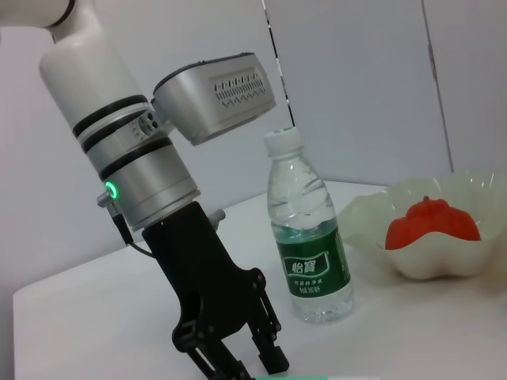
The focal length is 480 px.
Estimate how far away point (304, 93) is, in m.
0.931
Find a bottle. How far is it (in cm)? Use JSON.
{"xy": [305, 237], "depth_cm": 41.7}
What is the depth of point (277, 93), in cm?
98.8
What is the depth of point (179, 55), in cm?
88.9
